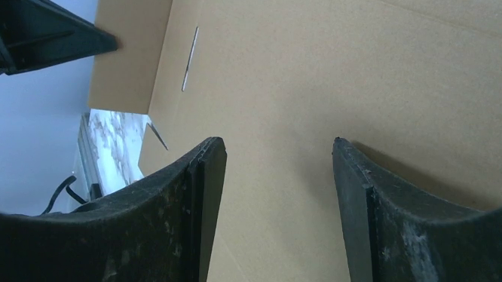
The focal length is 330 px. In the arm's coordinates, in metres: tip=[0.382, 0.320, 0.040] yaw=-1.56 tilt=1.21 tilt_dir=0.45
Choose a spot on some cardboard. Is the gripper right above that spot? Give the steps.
Cardboard: pixel (399, 36)
Spot straight below the gripper: (317, 144)
Offset right in the picture ≈ 0.048 m
Offset up in the picture ≈ 0.043 m
Picture right, in the arm's axes = (cos(yaw), sin(yaw)) = (cos(-1.56), sin(-1.56)) = (0.011, -1.000)
Picture up, in the arm's axes = (-sin(yaw), cos(yaw)) = (1.000, 0.011)
Move = offset right × picture right + offset up × picture up = 0.048 × (0.011, -1.000) + 0.043 × (1.000, 0.011) = (0.044, -0.048) m
Target = tip + move = (0.382, 0.320) + (0.044, -0.048) = (0.426, 0.272) m
Distance to move = √(0.044² + (-0.048)²) = 0.065 m
Lined up (within 0.02 m)? 0.065 ≥ 0.02, so no
